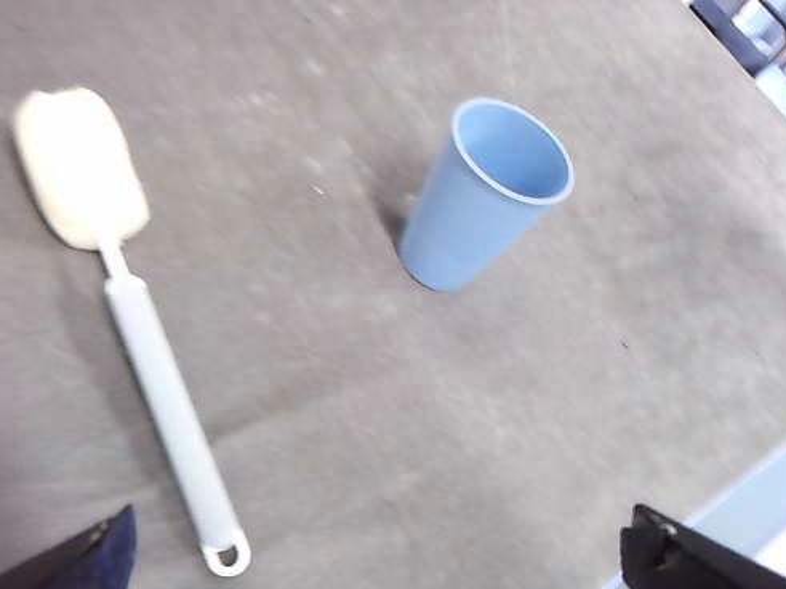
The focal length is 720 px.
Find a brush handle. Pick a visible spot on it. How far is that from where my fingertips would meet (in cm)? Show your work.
Where the fingertips would meet: at (383, 532), depth: about 13.3 cm
Brush handle: at (135, 312), depth: about 37.1 cm
Ahead = object depth - fingertip depth = 37.1 - 13.3 = 23.8 cm
Right of the fingertips: about -12.6 cm
Down from the fingertips: about -6.4 cm
Total distance = sqrt(ahead^2 + right^2 + down^2) = sqrt(23.8^2 + (-12.6)^2 + (-6.4)^2) = 27.7 cm
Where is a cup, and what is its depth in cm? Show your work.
Pixel: (505, 152)
Edges: (452, 290), (528, 114)
Apparent size = sqrt((528 - 452)^2 + (290 - 114)^2) = 192 px
Actual size: about 12.0 cm
Distance from the camera = focal length * actual size / apparent size = 720 * 12.0 / 192 = 45.0 cm
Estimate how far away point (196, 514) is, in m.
0.346
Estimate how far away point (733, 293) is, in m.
0.644
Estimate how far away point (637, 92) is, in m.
0.757
